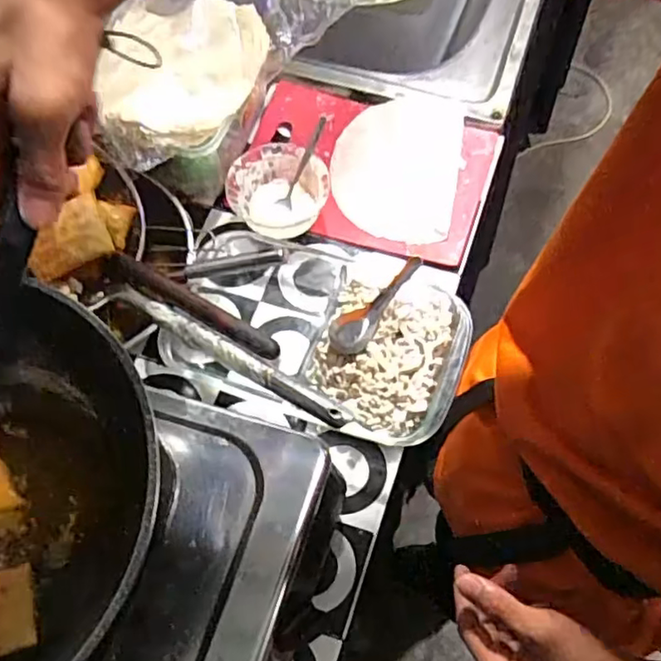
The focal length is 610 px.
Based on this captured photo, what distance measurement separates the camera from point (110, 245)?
62.0 centimetres

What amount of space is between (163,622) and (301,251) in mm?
390

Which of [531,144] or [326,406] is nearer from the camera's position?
[326,406]

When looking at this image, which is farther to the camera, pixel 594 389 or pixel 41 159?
pixel 594 389

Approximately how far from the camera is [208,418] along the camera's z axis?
0.486m

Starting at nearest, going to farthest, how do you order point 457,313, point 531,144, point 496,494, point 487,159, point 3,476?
point 3,476, point 496,494, point 457,313, point 487,159, point 531,144

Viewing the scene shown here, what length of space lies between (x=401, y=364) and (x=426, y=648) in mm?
855

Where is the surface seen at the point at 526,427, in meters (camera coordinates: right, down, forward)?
(0.141, 0.071, 0.424)

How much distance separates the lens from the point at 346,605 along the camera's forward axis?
0.525 metres

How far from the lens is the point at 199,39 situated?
636mm

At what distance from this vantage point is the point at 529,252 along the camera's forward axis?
151.6 centimetres

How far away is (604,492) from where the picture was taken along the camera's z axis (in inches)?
15.05

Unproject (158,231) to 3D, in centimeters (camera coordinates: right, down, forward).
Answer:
(-17.5, -9.6, 64.9)

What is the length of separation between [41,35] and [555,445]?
1.202 feet

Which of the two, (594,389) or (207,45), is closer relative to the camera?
(594,389)

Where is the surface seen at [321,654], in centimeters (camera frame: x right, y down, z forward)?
(-0.7, 28.8, 50.1)

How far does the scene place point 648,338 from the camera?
34.3 cm

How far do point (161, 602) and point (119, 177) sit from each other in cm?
42.3

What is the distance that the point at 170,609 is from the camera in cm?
44.0

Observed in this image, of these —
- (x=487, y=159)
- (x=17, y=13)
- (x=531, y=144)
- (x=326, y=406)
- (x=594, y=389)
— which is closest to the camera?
(x=17, y=13)

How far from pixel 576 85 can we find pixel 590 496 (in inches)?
62.96

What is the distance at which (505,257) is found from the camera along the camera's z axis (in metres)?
1.519

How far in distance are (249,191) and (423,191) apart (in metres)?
0.196
